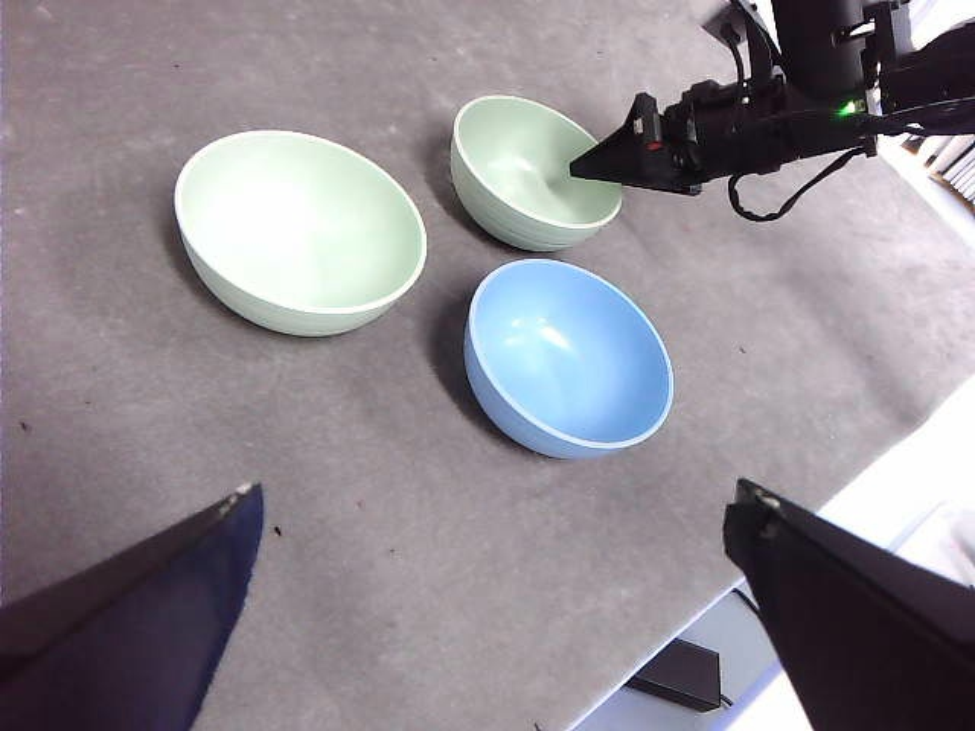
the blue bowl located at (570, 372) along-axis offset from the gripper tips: 32.4 centimetres
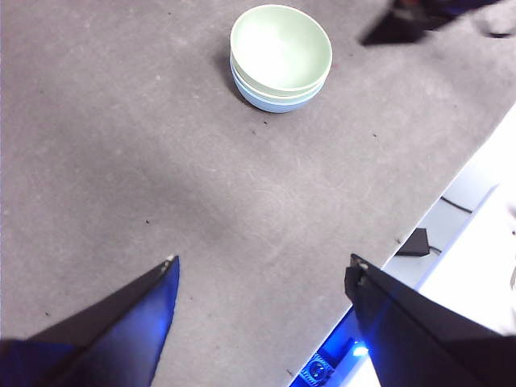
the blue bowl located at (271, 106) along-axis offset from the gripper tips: 41.1 centimetres
